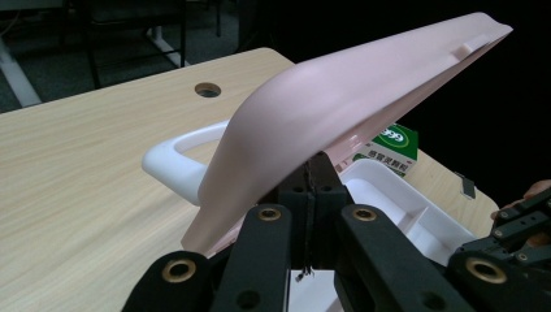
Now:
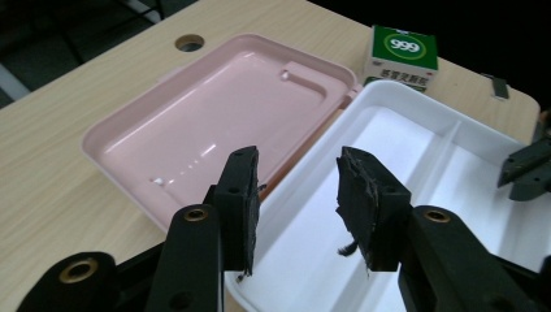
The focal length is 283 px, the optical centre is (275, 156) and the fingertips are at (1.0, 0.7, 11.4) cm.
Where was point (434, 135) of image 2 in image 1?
[406, 215]
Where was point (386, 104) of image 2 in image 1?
[370, 180]
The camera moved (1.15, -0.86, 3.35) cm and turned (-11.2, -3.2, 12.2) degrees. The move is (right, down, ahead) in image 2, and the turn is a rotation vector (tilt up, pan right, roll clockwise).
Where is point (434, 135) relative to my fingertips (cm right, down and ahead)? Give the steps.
Match in image 1: (406, 215)
Lens distortion: small
Without the rotation = (406, 215) rotated by (11.2, 3.2, -12.2) degrees = (428, 129)
Disparity in x = 428 − 434 = -6 px, too small to triangulate
Depth ≈ 24.8 cm
Right of the camera ≈ 14.1 cm
Down from the camera ≈ -1.8 cm
From the fingertips = (right, down, depth) − fingertips = (14.1, -1.8, 24.8) − (1.0, 0.7, 11.4) = (13.1, -2.5, 13.4) cm
Between the fingers? no
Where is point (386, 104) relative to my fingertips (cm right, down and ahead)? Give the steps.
Match in image 1: (370, 180)
Lens distortion: small
Without the rotation = (370, 180) rotated by (11.2, 3.2, -12.2) degrees = (386, 102)
Disparity in y = 102 − 104 = -2 px, too small to triangulate
Depth ≈ 26.1 cm
Right of the camera = (x − centre x) × depth / focal length = (386 − 275) × 26.1 / 283 = 10.2 cm
Down from the camera = (y − centre y) × depth / focal length = (104 − 156) × 26.1 / 283 = -4.8 cm
From the fingertips = (right, down, depth) − fingertips = (10.2, -4.8, 26.1) − (1.0, 0.7, 11.4) = (9.2, -5.5, 14.7) cm
Between the fingers? no
